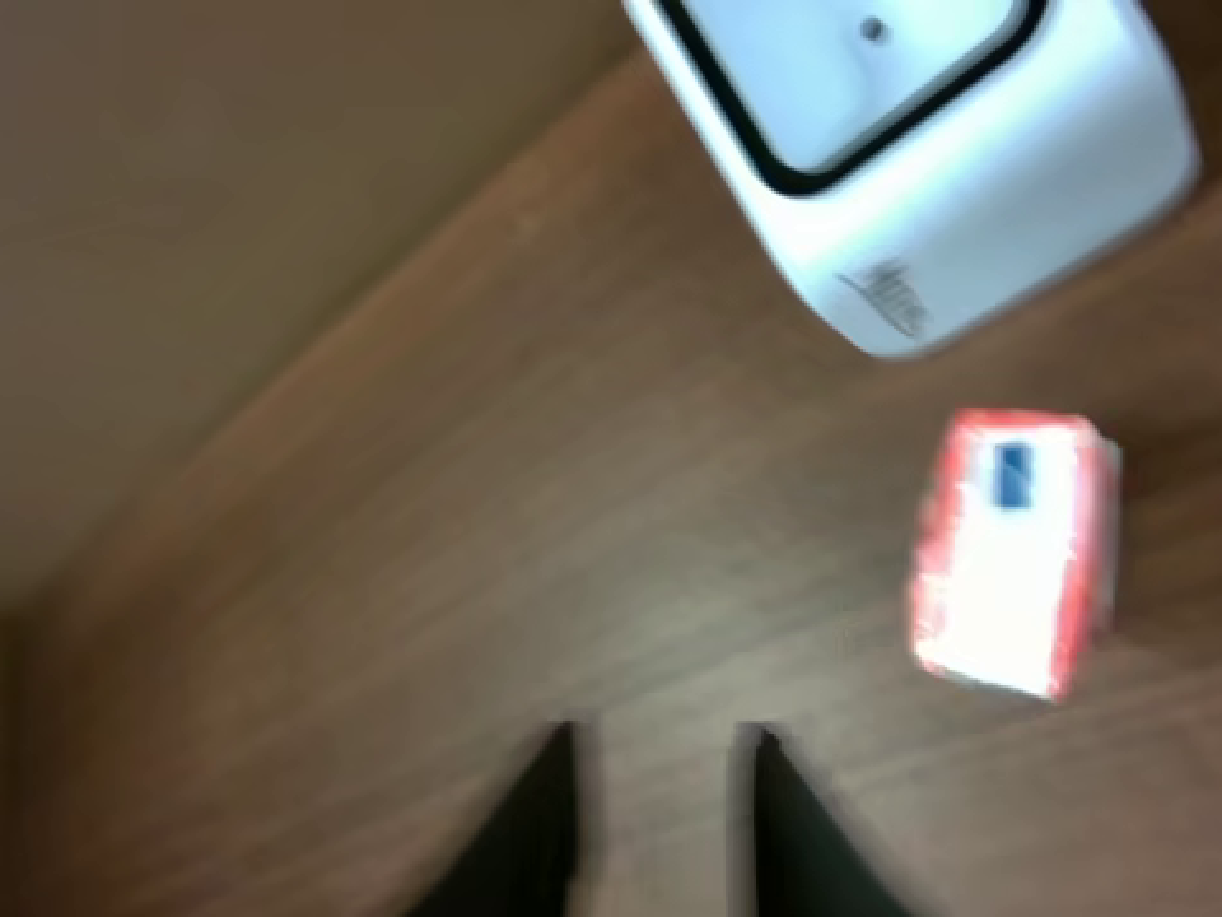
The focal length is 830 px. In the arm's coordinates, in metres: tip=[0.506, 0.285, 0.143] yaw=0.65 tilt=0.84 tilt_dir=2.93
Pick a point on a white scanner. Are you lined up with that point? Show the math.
White scanner: pixel (950, 138)
Where the gripper would land if lowered straight down: (1003, 672)
Error right in the image ≈ 0.013 m (as if seen from straight overhead; perspective puts the point's pixel left of the landing spot)
Error up in the image ≈ 0.117 m
Image right, in the arm's axes = (cos(yaw), sin(yaw)) = (cos(0.65), sin(0.65)) = (0.796, 0.605)
Image up, in the arm's axes = (-sin(yaw), cos(yaw)) = (-0.605, 0.796)
Move = error right × image right + error up × image up = 0.013 × (0.796, 0.605) + 0.117 × (-0.605, 0.796) = (-0.060, 0.101) m
Target = tip + move = (0.506, 0.285) + (-0.060, 0.101) = (0.446, 0.386) m
Distance to move = √((-0.060)² + 0.101²) = 0.117 m
Lined up (within 0.02 m)? 0.117 ≥ 0.02, so no
